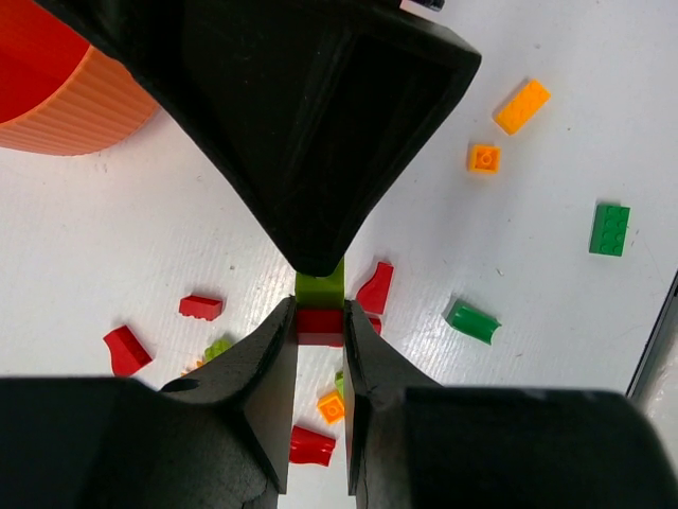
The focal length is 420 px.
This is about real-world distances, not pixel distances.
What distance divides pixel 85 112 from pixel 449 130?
0.21 m

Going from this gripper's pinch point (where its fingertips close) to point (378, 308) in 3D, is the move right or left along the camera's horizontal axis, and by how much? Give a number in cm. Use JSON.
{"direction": "right", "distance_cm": 3.2}

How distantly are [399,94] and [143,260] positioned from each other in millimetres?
250

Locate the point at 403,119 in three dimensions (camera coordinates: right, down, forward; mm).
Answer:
(14, -30, 90)

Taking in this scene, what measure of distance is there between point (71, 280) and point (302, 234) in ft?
0.81

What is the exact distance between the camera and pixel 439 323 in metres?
0.28

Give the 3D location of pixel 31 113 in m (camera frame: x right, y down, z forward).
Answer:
(-0.137, -0.064, 0.183)

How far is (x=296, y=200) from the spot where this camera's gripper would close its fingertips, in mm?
52

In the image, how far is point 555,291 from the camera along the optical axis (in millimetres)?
274

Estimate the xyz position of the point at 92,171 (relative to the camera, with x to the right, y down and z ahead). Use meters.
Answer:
(-0.168, -0.059, 0.282)

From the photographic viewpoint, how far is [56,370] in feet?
0.97

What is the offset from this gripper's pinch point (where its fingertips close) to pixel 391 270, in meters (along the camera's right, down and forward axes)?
(0.040, -0.009, 0.114)

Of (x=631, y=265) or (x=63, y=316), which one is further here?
(x=63, y=316)

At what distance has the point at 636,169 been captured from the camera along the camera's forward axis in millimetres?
266

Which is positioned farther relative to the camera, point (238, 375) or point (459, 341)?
point (459, 341)

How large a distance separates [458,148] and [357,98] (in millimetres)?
200

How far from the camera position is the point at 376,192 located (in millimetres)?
105

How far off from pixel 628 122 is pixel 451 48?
257 mm

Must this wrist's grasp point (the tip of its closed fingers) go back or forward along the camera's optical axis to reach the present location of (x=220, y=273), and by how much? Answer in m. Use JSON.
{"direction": "forward", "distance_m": 0.134}

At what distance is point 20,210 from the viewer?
0.29 metres

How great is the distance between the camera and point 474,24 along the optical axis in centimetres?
26.3

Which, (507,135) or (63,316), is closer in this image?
(507,135)

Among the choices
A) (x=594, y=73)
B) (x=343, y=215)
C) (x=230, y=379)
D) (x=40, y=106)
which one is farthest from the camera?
(x=594, y=73)

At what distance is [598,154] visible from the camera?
266mm

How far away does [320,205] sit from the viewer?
110mm

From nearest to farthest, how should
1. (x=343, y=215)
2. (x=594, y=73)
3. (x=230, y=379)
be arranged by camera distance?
(x=230, y=379)
(x=343, y=215)
(x=594, y=73)

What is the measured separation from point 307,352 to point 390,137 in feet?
0.17
